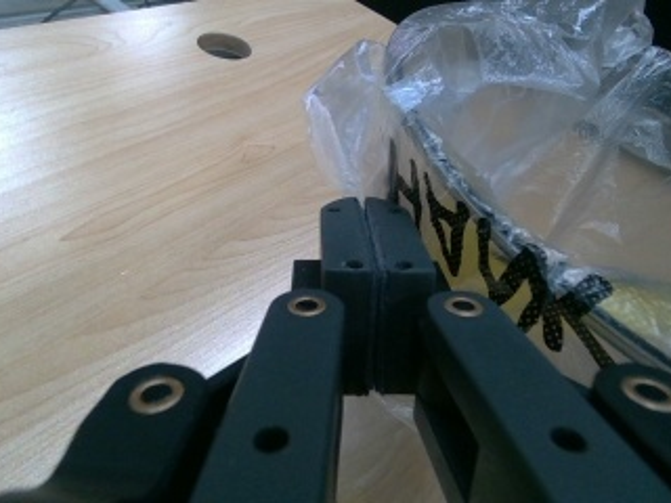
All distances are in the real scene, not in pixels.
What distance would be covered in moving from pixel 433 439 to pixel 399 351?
0.058 ft

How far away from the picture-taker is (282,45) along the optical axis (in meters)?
0.448

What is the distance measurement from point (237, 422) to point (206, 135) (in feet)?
0.981

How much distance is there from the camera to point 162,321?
0.219 m

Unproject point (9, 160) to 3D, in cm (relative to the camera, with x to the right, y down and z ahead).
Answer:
(-18.9, -5.3, 26.1)

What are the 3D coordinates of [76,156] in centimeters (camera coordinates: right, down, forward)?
(-15.9, -5.9, 27.7)

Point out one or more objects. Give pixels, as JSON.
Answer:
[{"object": "printed plastic bag", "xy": [560, 158]}]

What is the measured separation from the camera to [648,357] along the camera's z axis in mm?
77

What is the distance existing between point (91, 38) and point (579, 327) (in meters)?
0.418

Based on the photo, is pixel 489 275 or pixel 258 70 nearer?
pixel 489 275

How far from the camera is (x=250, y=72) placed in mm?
396

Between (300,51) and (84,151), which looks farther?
(300,51)

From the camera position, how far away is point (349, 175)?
5.32 inches

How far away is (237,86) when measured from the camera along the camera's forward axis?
1.235 ft

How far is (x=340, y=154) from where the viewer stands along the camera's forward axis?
0.452 feet

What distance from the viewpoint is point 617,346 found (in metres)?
0.079

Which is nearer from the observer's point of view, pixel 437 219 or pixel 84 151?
pixel 437 219

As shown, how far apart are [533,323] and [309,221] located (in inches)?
8.40
